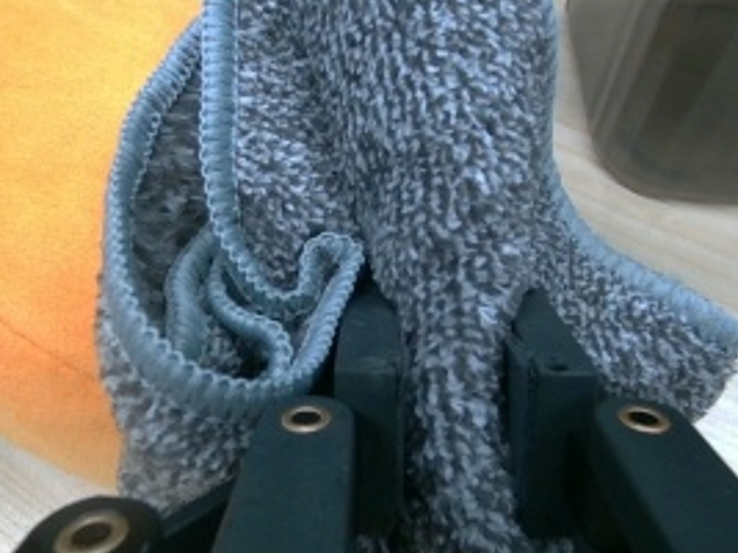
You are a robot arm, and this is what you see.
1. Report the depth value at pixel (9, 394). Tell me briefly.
About 103 mm from the camera.
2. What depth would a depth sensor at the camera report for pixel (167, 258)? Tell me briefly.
Roughly 96 mm.
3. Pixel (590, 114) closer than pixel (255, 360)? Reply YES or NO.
NO
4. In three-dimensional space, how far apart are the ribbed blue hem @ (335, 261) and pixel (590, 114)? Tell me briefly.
I get 171 mm.
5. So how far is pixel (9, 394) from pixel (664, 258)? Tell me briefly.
They're about 193 mm apart.
